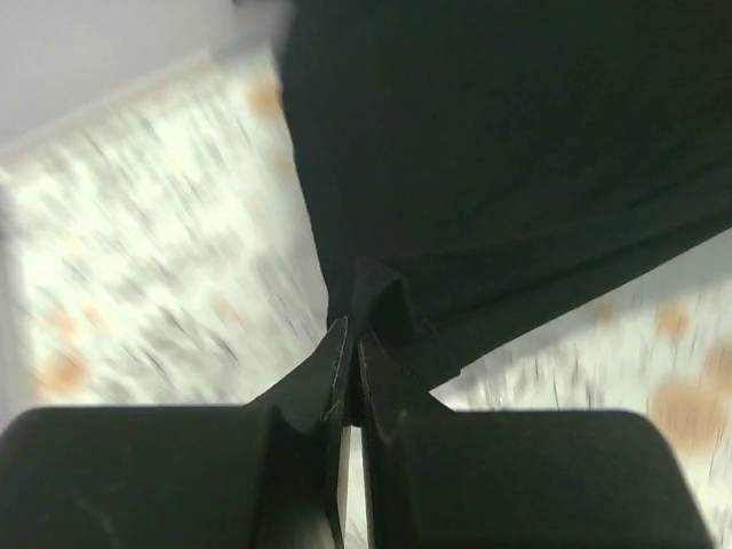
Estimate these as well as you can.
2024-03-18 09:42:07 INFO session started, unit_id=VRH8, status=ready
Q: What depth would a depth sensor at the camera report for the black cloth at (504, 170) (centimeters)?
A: 28.7 centimeters
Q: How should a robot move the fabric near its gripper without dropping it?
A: It should pinch a fold of the fabric firmly between its fingertips and move it slowly.
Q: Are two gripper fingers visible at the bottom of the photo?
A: Yes, two gripper fingers are visible there.
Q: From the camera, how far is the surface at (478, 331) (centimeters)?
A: 25.7 centimeters
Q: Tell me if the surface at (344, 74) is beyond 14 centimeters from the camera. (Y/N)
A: Y
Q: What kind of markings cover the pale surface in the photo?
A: It has scattered orange-tan blotches and grey marks on a whitish background.
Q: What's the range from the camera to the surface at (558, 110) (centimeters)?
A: 29.1 centimeters
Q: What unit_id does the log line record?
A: The log line records the unit_id as VRH8.
